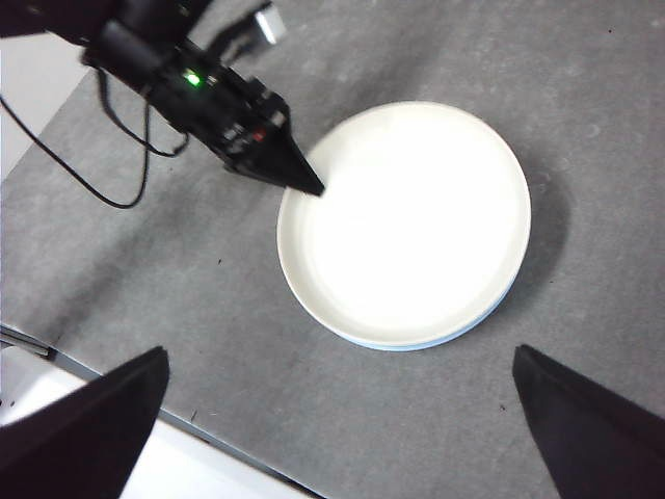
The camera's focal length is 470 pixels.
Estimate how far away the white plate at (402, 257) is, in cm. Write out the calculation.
Physical size ≈ 21.2 cm
Edge pixels: (337, 333), (475, 117)
Size in the image = √((475 − 337)² + (333 − 117)²) = 256 px
Depth = focal length × physical size ÷ size in the image = 470 × 21.2 ÷ 256 = 38.9 cm
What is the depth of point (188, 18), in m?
0.335
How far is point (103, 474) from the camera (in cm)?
9.5
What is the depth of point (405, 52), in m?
0.556
